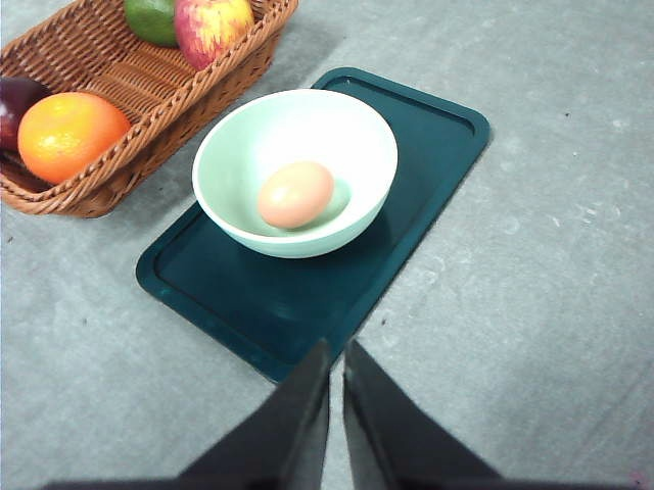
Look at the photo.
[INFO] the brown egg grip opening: 6 cm
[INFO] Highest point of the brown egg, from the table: 4 cm
